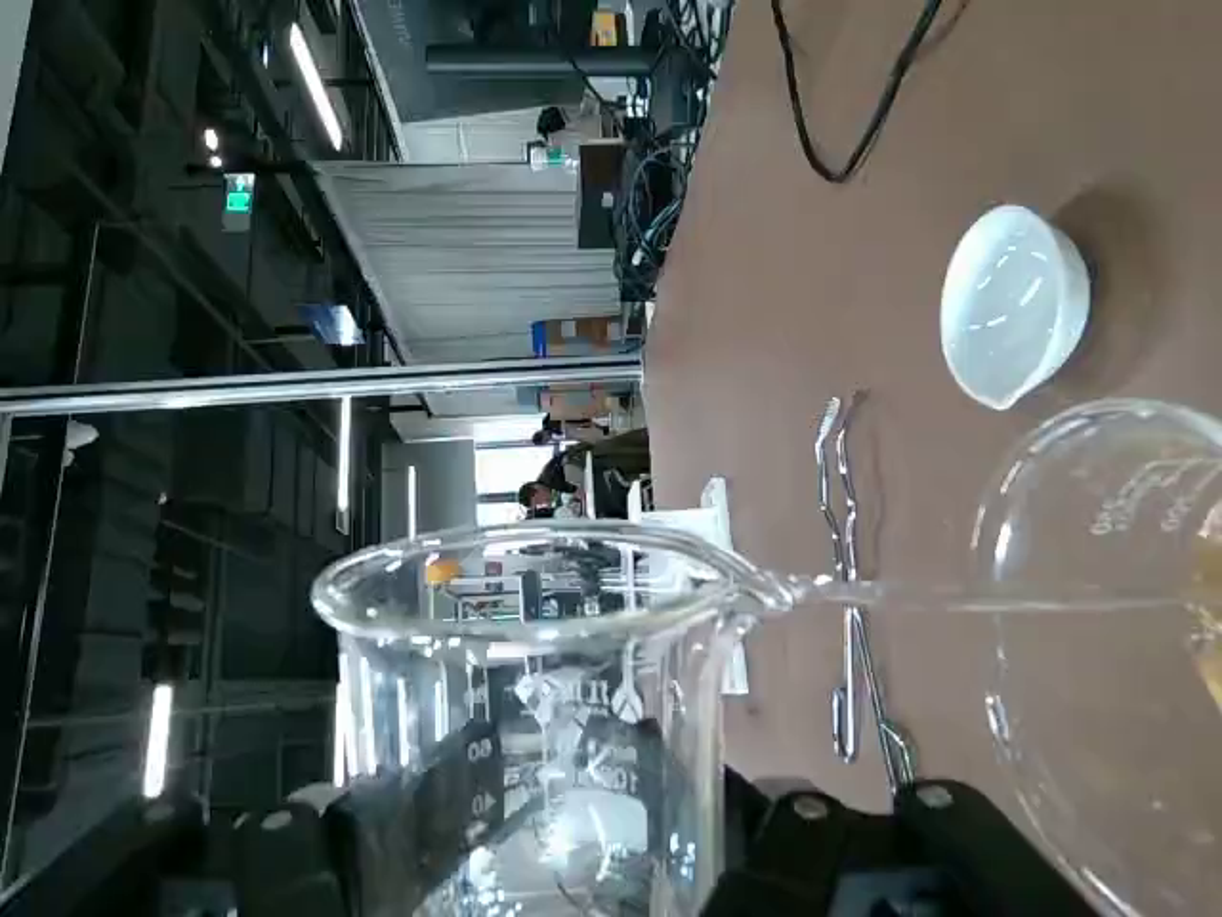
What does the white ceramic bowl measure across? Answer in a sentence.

Measured across, the white ceramic bowl comes to 6.3 cm.

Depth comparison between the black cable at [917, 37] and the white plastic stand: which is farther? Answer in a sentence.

Depth comparison of the black cable at [917, 37] and the white plastic stand: the farther is the white plastic stand.

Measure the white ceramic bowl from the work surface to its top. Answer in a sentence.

As it sits, the white ceramic bowl is 2.5 cm tall.

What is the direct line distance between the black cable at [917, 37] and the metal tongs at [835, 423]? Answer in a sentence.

The real-world distance between the black cable at [917, 37] and the metal tongs at [835, 423] is approximately 21.1 cm.

